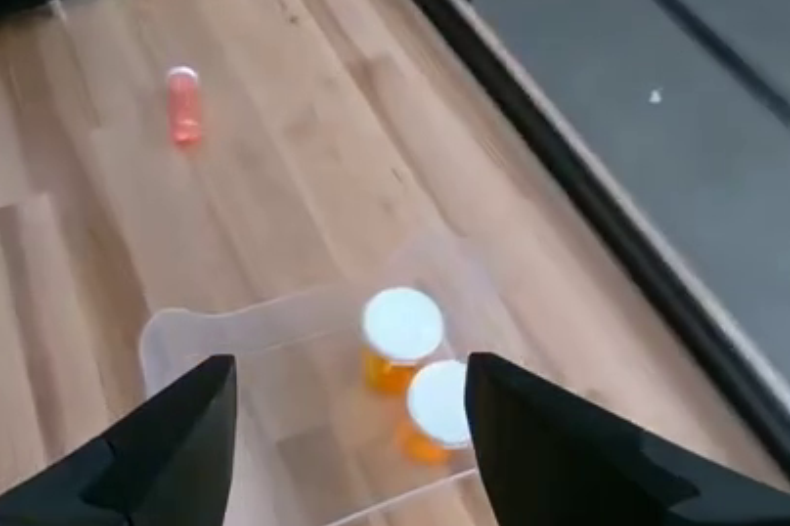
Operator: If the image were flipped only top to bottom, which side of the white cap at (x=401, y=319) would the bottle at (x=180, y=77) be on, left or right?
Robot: left
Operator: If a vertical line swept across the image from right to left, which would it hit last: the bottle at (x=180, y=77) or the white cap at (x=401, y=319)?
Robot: the bottle
